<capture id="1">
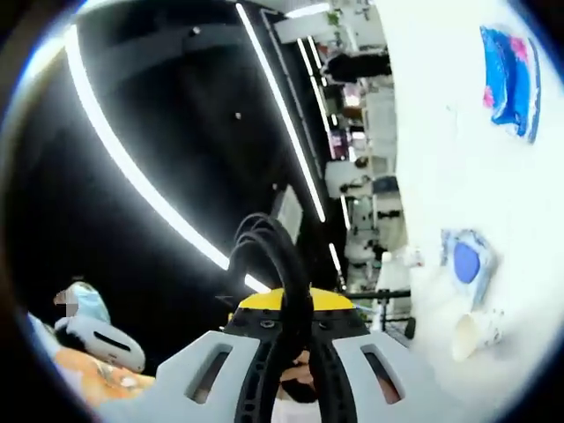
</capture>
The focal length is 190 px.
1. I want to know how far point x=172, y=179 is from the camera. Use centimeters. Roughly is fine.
The depth is 179 centimeters.
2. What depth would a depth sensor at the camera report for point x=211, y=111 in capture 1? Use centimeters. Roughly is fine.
I'd say 220 centimeters.
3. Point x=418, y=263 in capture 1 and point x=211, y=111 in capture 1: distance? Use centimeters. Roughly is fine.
Looks like 275 centimeters.
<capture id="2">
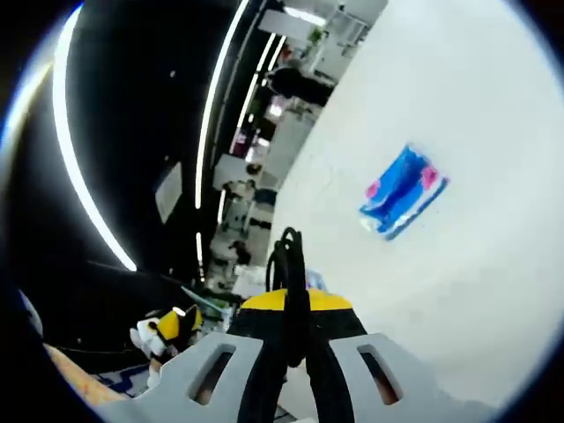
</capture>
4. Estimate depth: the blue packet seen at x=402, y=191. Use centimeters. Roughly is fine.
About 23 centimeters.
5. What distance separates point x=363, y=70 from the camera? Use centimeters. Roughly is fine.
About 50 centimeters.
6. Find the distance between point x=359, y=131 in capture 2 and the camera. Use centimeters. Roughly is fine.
About 44 centimeters.
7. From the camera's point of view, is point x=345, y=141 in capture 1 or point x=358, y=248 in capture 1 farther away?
Point x=358, y=248 in capture 1 is more distant.
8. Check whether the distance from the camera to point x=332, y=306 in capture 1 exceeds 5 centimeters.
yep
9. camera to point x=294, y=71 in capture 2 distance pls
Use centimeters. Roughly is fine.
It's 210 centimeters away.
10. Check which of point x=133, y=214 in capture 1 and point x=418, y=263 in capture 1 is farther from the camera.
I'd go with point x=133, y=214 in capture 1.
